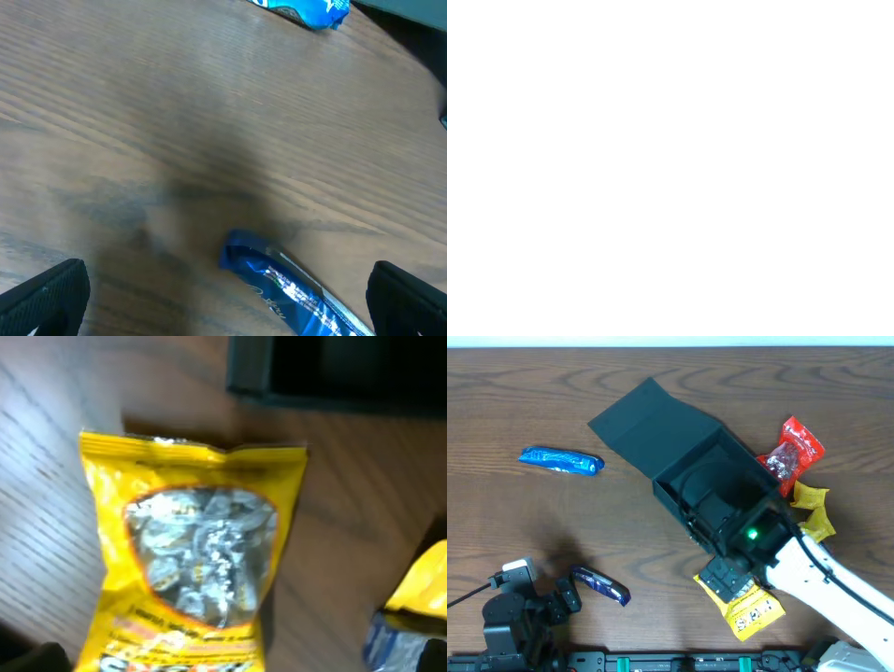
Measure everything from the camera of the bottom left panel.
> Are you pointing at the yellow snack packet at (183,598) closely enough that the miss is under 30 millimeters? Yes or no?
No.
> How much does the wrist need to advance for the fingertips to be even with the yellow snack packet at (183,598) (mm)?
86 millimeters.
